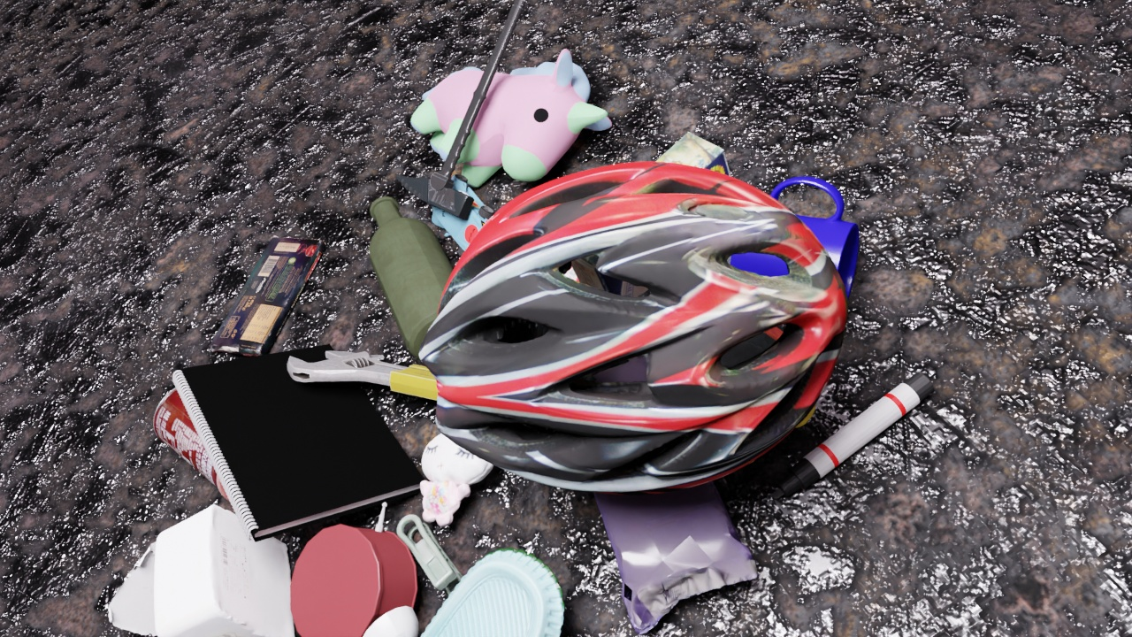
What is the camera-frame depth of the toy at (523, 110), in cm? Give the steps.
Edges: (434, 151), (569, 51)
Actual span across the line of sight ≈ 18.2 cm
Span in the image = √((569 - 434)² + (151 - 51)²) = 168 px
Focal length ≈ 810 px
Distance from the camera = focal length × actual span / span in the image = 810 × 18.2 / 168 = 87.8 cm
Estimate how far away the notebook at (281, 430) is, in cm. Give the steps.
Edges: (172, 375), (421, 479)
Actual span across the line of sight ≈ 23.7 cm
Span in the image = √((421 - 172)² + (479 - 375)²) = 270 px
Distance from the camera = focal length × actual span / span in the image = 810 × 23.7 / 270 = 71.1 cm
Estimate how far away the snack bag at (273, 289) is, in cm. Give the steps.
Edges: (302, 238), (236, 353)
Actual span across the line of sight ≈ 14.5 cm
Span in the image = √((302 - 236)² + (353 - 238)²) = 133 px
Distance from the camera = focal length × actual span / span in the image = 810 × 14.5 / 133 = 88.3 cm
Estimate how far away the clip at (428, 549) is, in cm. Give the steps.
Edges: (403, 516), (453, 587)
Actual span across the line of sight ≈ 7.0 cm
Span in the image = √((453 - 403)² + (587 - 516)²) = 87 px
Distance from the camera = focal length × actual span / span in the image = 810 × 7.0 / 87 = 65.2 cm
